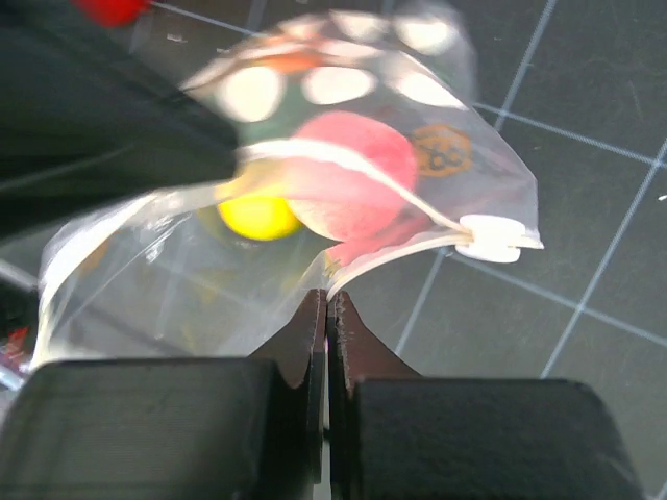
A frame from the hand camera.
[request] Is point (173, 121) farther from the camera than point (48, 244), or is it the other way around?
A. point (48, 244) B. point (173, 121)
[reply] A.
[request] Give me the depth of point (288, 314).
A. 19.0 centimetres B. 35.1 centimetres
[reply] B.
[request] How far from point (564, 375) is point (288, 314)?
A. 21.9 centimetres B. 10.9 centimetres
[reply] A.
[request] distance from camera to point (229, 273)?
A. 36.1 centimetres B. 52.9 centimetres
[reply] A.
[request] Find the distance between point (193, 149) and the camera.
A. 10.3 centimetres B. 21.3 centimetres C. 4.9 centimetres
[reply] A.
